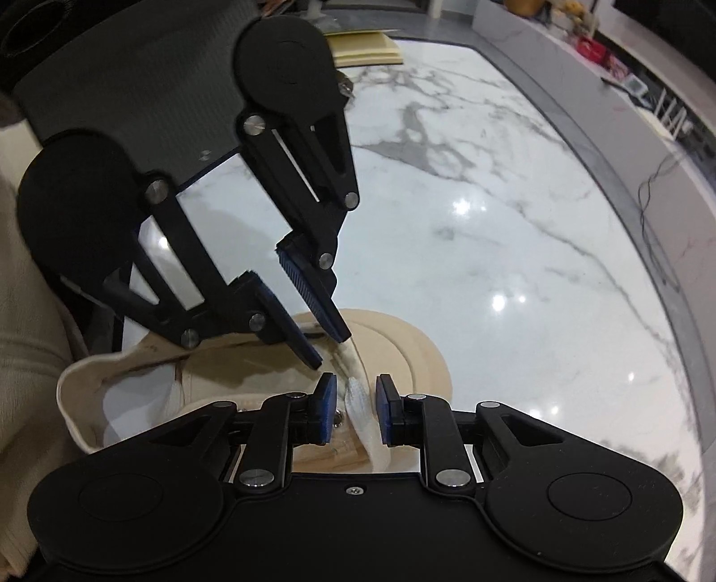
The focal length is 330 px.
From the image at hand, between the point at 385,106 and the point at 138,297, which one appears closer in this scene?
the point at 138,297

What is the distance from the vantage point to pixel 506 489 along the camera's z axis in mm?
47

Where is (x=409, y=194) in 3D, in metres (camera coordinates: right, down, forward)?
(0.053, -0.106, 0.317)

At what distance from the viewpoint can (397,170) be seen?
332 millimetres

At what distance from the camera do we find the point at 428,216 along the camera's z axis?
305mm

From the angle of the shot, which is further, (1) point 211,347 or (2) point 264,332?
(1) point 211,347

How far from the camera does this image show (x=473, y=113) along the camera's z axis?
40.6 cm

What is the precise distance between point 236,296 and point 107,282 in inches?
1.84

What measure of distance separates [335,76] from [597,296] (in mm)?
320

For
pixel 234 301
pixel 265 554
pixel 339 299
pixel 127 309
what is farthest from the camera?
pixel 339 299

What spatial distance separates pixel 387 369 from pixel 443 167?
0.26m

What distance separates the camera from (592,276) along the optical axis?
290 millimetres

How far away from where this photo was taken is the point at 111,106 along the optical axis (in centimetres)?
6.5

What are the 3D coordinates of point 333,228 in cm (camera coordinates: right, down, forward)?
(-0.9, -2.9, 13.2)

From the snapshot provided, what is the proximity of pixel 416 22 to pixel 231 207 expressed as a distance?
2381 mm

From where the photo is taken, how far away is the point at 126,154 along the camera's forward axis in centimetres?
7.5

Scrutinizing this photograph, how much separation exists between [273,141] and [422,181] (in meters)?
0.25

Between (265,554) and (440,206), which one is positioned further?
(440,206)

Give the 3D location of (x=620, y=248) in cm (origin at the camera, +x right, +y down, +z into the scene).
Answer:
(32.7, -6.6, 31.5)

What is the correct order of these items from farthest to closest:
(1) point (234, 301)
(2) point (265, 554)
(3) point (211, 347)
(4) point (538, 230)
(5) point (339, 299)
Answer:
(4) point (538, 230)
(5) point (339, 299)
(3) point (211, 347)
(1) point (234, 301)
(2) point (265, 554)

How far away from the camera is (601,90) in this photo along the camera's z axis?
0.95 meters

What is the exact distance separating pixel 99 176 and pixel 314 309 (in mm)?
102

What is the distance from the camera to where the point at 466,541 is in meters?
0.04
